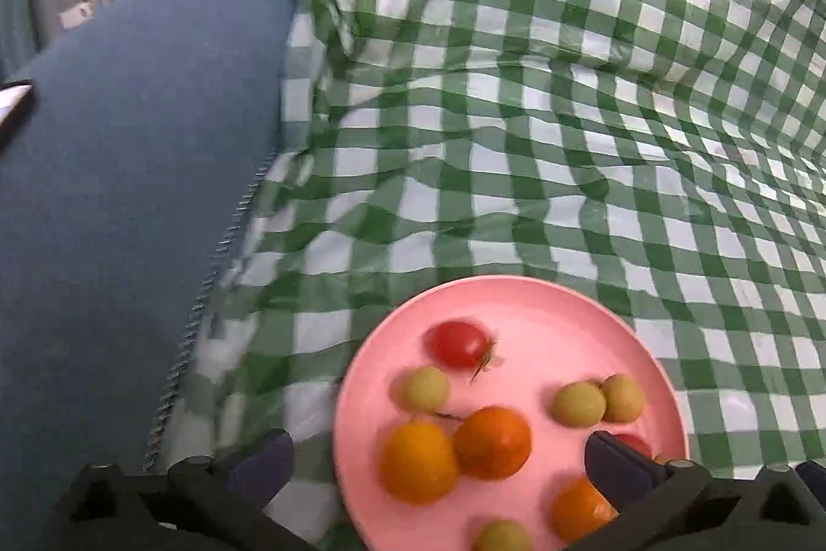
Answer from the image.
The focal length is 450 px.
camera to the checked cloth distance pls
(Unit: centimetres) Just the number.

40.7

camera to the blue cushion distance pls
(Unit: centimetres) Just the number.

14.6

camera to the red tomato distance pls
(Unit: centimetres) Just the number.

25.0

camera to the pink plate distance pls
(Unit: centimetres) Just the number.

27.9

